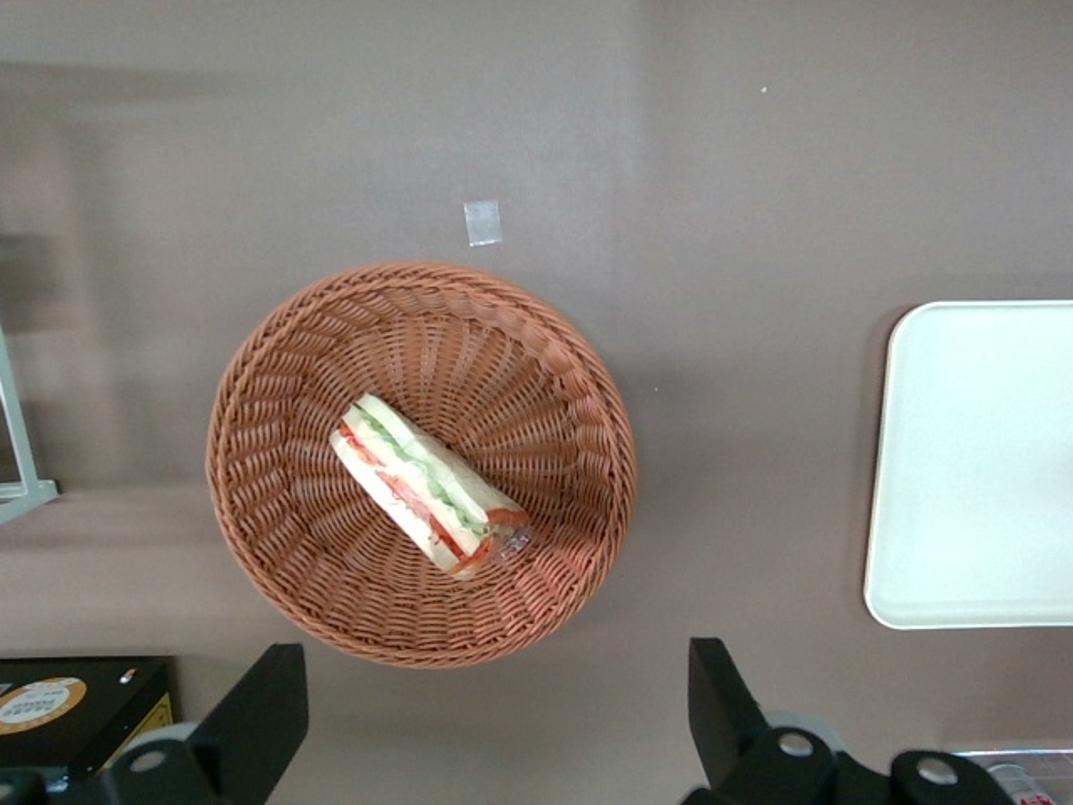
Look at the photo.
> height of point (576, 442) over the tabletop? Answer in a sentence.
Its height is 0.6 inches.
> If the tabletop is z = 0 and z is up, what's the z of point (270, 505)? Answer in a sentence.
It's 1.2 inches up.
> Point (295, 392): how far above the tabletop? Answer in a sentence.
It's 0.6 inches up.
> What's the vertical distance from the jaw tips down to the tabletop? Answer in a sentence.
The tips are 13.4 inches up.
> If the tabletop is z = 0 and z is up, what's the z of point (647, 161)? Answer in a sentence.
Its height is 0.0 inches.
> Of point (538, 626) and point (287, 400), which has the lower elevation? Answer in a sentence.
Point (287, 400) is lower.
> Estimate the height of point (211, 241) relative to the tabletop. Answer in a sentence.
It's 0.0 inches up.
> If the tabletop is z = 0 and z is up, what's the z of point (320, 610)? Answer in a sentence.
Its height is 1.9 inches.
